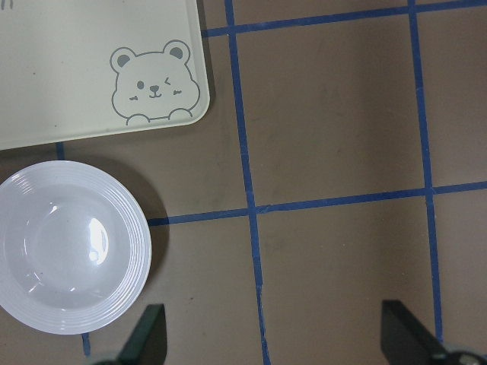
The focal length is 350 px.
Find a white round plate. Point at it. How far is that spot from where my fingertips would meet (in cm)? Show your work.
Where the fingertips would meet: at (271, 309), depth ≈ 16.0 cm
White round plate: at (74, 236), depth ≈ 47.5 cm
Forward = object depth - fingertip depth = 47.5 - 16.0 = 31.5 cm
Right of the fingertips ≈ -24.0 cm
Down from the fingertips ≈ 1.4 cm
Straight-line distance = √(forward² + right² + down²) = √(31.5² + (-24.0)² + 1.4²) = 39.6 cm
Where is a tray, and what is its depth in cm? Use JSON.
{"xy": [92, 68], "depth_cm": 46.2}
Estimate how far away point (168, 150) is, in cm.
47.2
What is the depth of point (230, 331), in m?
0.490
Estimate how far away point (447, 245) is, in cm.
47.9
